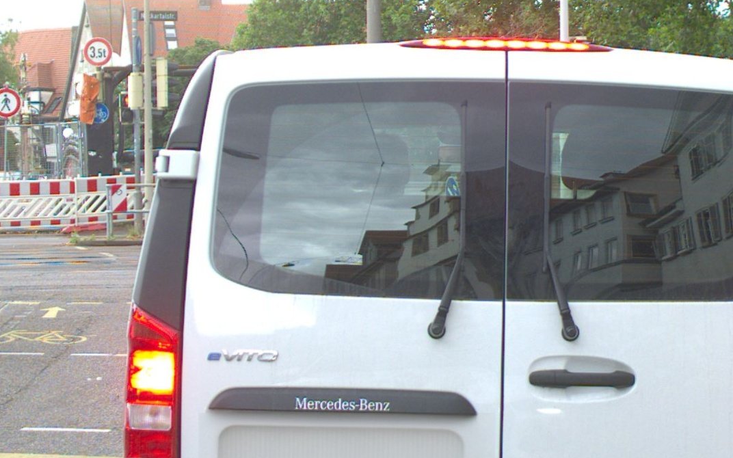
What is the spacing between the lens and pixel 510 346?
515 cm

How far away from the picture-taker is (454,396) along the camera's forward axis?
5.14 metres

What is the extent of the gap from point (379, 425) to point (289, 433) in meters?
0.20

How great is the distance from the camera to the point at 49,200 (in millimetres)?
47015

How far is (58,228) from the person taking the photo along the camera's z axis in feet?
126

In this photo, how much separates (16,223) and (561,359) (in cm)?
4227

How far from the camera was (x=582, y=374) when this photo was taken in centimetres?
516

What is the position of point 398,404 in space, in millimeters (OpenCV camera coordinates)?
(72, 383, 5137)

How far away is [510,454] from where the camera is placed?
5.13 m

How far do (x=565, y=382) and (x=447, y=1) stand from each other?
143 ft

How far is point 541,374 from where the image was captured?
515 cm

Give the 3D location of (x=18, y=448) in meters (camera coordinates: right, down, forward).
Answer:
(-2.03, 1.27, 13.73)

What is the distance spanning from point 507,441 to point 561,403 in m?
0.14

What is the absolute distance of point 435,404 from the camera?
513 centimetres

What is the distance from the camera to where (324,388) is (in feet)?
16.9

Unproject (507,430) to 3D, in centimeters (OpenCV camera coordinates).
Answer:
(31, 44, 516)

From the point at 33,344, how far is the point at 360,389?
16.4 meters

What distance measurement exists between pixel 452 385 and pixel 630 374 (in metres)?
0.40
